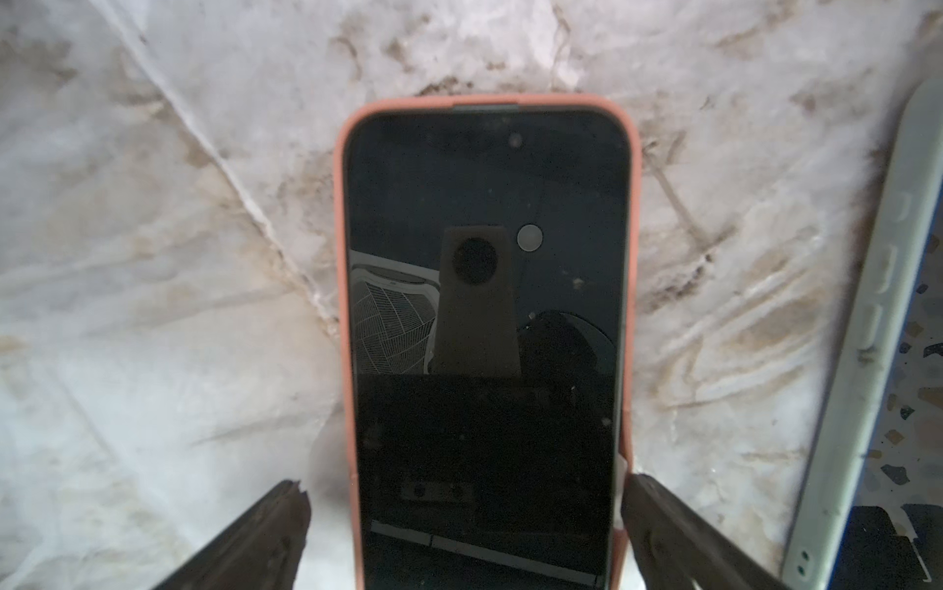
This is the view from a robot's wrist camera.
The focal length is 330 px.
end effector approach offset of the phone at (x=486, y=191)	2.4 centimeters.
